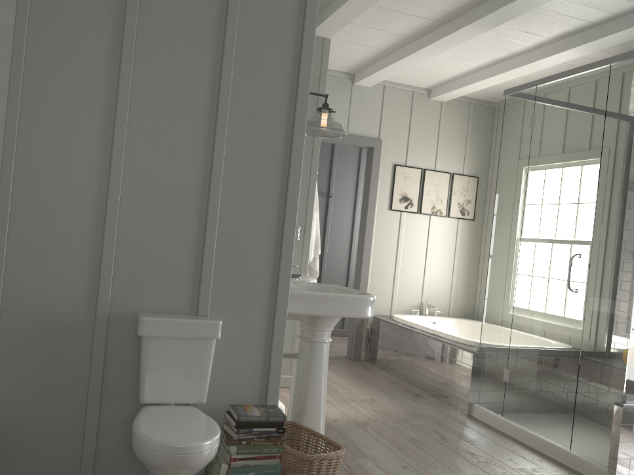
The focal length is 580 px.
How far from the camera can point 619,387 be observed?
10.4 ft

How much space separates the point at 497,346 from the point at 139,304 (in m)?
2.69

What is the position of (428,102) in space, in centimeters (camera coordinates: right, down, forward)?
(113, -137, 597)

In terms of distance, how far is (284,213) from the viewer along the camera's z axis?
2.51m

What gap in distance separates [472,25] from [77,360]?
3.26 m

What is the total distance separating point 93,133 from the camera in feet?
7.27

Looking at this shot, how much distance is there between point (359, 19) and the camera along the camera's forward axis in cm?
427

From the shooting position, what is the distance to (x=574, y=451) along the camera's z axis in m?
3.40

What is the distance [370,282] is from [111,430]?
378cm

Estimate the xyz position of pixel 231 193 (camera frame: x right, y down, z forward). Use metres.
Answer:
(-0.36, -0.18, 2.42)

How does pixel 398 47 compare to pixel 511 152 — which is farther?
pixel 398 47

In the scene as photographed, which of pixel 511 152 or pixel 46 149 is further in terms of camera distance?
pixel 511 152

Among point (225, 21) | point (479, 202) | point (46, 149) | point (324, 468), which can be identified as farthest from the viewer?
point (479, 202)

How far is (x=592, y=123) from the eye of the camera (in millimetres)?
3511

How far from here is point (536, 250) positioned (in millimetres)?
3825

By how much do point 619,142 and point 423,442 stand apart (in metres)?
2.05

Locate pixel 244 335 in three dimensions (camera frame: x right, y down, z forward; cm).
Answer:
(-31, 42, 247)

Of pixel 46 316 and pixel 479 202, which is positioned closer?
pixel 46 316

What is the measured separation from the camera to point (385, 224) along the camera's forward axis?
5.83m

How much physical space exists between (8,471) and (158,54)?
172cm

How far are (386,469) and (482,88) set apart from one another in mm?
3721

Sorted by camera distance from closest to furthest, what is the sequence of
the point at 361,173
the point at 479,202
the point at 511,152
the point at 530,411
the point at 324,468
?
1. the point at 324,468
2. the point at 530,411
3. the point at 511,152
4. the point at 479,202
5. the point at 361,173

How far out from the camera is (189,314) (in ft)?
7.79
